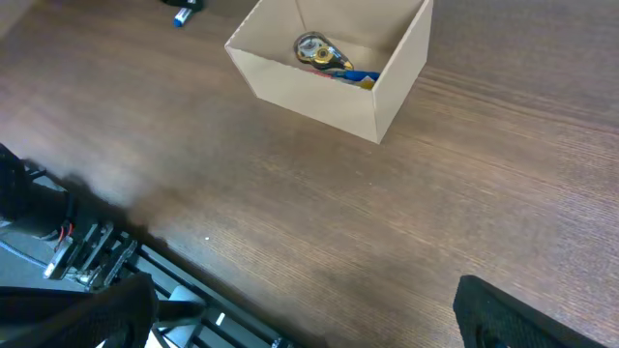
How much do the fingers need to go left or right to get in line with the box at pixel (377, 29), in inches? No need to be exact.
right by 3 inches
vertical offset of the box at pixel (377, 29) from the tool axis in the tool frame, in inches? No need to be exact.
up by 3 inches
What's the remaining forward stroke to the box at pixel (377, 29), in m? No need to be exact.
approximately 0.37 meters
